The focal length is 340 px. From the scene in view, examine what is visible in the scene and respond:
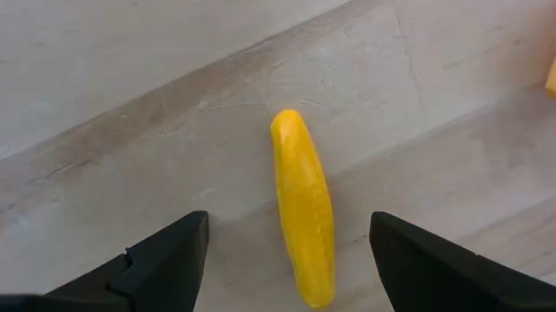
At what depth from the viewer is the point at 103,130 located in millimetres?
95

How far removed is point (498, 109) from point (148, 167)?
120mm

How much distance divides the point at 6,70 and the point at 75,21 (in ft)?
0.073

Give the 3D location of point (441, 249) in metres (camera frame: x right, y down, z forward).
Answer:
(0.037, 0.021, 0.078)

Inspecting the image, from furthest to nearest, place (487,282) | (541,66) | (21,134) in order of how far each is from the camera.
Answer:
1. (541,66)
2. (21,134)
3. (487,282)

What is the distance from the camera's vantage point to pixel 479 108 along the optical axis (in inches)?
4.80

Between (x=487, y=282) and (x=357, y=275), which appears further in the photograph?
(x=357, y=275)

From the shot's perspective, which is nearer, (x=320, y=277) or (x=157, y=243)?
(x=157, y=243)

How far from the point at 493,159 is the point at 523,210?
2.9 cm

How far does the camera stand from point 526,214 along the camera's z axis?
5.51 inches

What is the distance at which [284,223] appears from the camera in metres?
0.106

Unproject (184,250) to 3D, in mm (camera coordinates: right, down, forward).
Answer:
(-23, 23, 81)

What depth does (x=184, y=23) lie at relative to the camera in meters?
0.093

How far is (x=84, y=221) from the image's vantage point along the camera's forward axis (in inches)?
3.93

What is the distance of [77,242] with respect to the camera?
10.1 cm

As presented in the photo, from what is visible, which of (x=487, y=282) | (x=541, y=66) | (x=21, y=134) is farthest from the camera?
(x=541, y=66)

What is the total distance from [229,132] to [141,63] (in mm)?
32

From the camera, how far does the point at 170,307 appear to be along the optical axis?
2.87 inches

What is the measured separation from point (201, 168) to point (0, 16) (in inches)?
2.54

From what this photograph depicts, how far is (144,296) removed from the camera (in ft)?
0.198

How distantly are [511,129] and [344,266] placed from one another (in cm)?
7.8

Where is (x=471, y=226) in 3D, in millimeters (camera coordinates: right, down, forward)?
(75, 27, 135)

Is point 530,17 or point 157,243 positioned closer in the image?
point 157,243
